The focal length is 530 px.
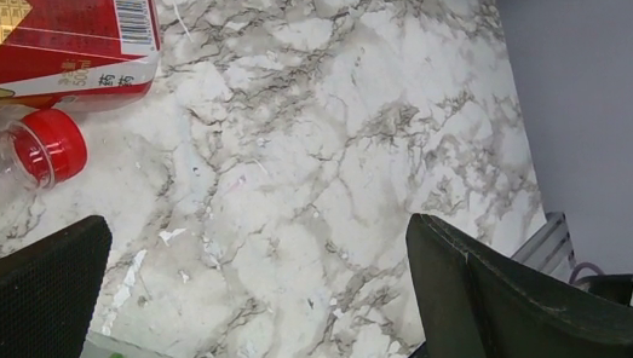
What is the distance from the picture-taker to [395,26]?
1.731 feet

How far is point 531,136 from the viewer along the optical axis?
0.815 metres

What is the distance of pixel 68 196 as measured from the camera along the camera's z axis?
25.8cm

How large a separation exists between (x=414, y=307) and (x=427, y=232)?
37.2cm

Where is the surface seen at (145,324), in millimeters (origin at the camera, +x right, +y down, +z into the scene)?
(-94, 79, 283)

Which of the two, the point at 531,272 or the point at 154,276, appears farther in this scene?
the point at 154,276

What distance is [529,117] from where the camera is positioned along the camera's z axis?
0.810 meters

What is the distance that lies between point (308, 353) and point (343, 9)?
0.289m

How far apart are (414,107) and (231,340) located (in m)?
0.311

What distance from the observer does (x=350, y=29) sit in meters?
0.467

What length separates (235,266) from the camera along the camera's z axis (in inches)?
13.23

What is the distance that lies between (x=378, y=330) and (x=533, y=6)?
557 mm

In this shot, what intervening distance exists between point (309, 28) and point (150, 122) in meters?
0.177

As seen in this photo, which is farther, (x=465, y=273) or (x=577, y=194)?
(x=577, y=194)

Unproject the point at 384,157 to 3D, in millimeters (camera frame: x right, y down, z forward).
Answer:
(61, -20, 483)

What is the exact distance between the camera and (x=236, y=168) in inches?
13.61

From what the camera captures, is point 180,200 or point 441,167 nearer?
point 180,200

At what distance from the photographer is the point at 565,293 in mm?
94

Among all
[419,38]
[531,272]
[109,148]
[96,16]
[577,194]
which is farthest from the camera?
[577,194]

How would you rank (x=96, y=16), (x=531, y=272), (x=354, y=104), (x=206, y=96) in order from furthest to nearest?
(x=354, y=104) > (x=206, y=96) > (x=96, y=16) > (x=531, y=272)

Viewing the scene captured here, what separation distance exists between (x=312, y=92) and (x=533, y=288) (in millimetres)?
336

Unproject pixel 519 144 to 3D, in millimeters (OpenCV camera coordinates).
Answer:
(282, -49, 748)

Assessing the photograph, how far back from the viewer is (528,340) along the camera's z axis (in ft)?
0.279
